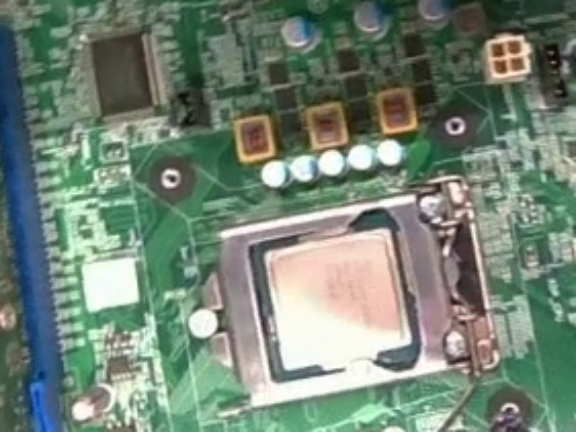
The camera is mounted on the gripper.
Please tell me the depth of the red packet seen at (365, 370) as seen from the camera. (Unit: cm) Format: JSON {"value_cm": null}
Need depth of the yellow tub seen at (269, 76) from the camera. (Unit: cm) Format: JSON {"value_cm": null}
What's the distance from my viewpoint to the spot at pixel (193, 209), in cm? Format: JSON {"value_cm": 21.9}
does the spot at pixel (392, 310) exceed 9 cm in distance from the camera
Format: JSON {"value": true}
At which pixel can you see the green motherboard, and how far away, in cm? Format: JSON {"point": [210, 220], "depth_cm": 21.8}
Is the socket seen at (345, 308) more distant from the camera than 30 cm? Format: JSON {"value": false}
